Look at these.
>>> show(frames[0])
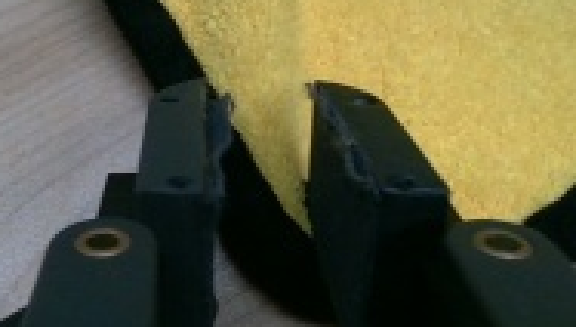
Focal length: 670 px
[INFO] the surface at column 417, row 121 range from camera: 120 millimetres
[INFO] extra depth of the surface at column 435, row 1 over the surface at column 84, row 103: 23 millimetres
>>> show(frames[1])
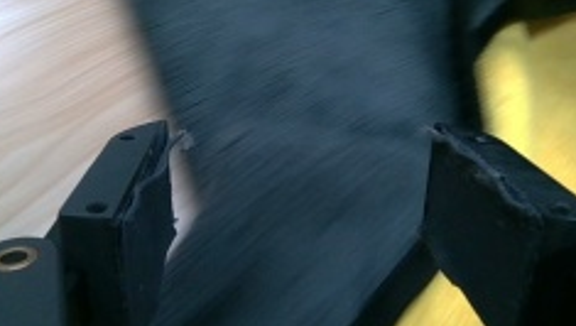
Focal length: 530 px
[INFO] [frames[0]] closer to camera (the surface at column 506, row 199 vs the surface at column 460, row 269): the surface at column 460, row 269
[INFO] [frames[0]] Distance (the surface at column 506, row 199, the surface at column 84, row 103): 73 millimetres
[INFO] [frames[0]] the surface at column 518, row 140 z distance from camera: 129 millimetres
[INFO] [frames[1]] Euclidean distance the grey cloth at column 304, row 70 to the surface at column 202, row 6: 54 millimetres
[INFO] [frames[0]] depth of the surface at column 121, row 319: 59 millimetres
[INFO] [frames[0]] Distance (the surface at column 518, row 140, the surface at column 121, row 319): 92 millimetres
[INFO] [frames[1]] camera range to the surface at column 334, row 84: 215 millimetres
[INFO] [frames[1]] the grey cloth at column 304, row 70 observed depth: 216 millimetres
